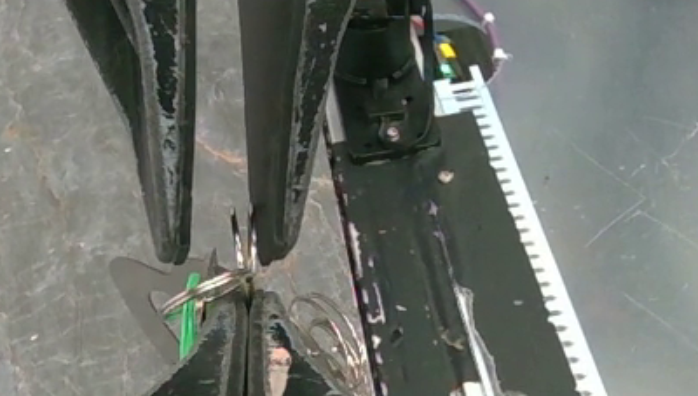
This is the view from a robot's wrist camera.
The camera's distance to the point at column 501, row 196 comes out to 54.8 cm.
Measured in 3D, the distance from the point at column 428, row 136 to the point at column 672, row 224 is 17.5 cm.
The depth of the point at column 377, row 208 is 54.9 cm.
